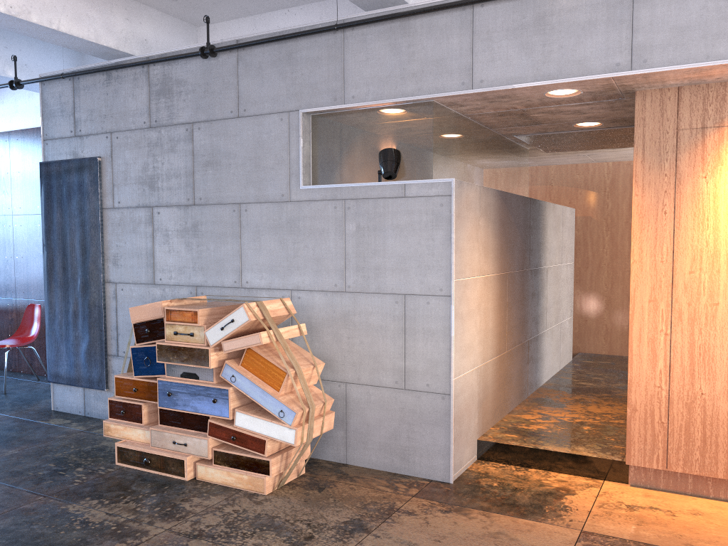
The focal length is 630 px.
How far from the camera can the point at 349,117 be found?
478cm

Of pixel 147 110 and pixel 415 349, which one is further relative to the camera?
pixel 147 110

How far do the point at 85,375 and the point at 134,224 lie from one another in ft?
5.30

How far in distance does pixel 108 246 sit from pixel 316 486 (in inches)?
125

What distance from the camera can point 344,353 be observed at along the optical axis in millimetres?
4804

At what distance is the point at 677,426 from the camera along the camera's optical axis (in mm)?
4223

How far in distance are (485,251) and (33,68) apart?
5.50 metres

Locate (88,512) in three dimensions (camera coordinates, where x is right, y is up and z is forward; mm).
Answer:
(-1912, -1431, 3984)

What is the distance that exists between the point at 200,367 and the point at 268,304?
70 centimetres

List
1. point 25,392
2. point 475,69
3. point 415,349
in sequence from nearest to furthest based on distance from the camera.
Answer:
point 475,69
point 415,349
point 25,392

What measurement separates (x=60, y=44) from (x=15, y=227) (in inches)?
138

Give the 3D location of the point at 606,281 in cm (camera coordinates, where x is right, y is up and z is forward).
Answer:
(295, 8, 861)

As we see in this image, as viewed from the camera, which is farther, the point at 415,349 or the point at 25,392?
the point at 25,392

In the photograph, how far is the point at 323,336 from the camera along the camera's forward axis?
488cm

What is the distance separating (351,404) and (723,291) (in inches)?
106

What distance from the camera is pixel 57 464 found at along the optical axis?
486cm

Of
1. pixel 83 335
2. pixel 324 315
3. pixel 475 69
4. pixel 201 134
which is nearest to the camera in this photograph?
pixel 475 69

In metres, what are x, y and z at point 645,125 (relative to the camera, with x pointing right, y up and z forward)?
(1.69, 1.07, 4.19)

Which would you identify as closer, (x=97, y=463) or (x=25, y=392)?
(x=97, y=463)

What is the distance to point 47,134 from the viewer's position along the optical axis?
6.22m

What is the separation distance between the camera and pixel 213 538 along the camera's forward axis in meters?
3.64

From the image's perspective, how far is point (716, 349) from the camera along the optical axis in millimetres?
4085

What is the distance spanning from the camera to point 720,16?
3536 millimetres
